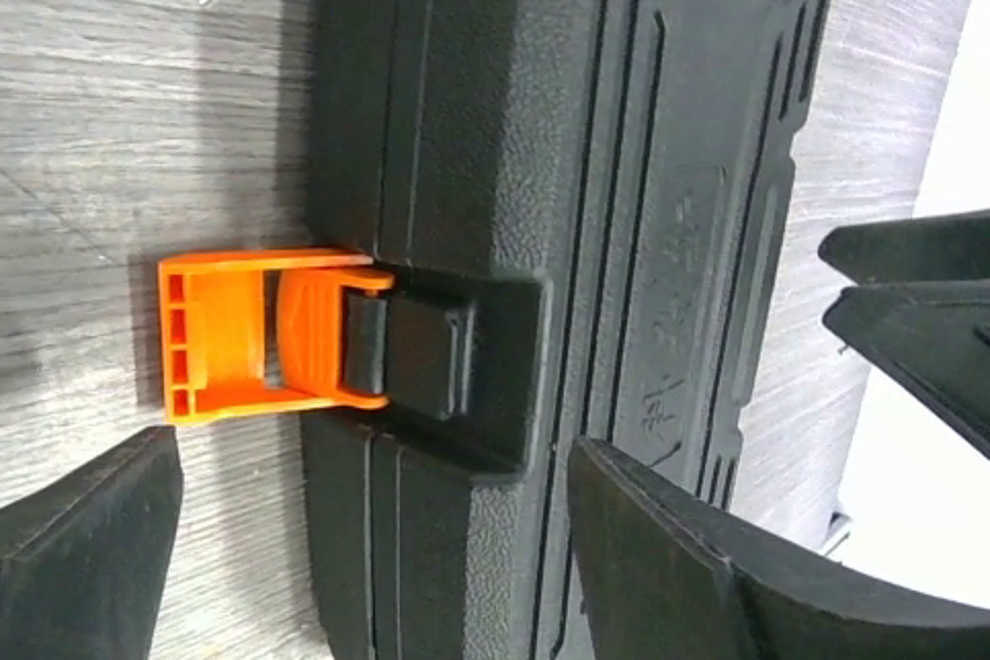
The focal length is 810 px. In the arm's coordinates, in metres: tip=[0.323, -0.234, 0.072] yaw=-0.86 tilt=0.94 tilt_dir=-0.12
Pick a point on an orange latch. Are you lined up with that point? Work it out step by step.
Orange latch: pixel (212, 292)
Spot straight below the gripper: (223, 385)
Gap right in the picture: about 0.000 m
Gap up in the picture: about 0.021 m
Picture right, in the arm's axes = (cos(yaw), sin(yaw)) = (cos(-0.86), sin(-0.86)) = (0.652, -0.758)
Picture up, in the arm's axes = (-sin(yaw), cos(yaw)) = (0.758, 0.652)
Move = gap right * picture right + gap up * picture up = 0.000 * (0.652, -0.758) + 0.021 * (0.758, 0.652) = (0.016, 0.014) m
Goal = tip + move = (0.323, -0.234) + (0.016, 0.014) = (0.339, -0.220) m
Length of the move = sqrt(0.016^2 + 0.014^2) = 0.021 m
Lined up (within 0.02 m)? 0.021 >= 0.02, so no
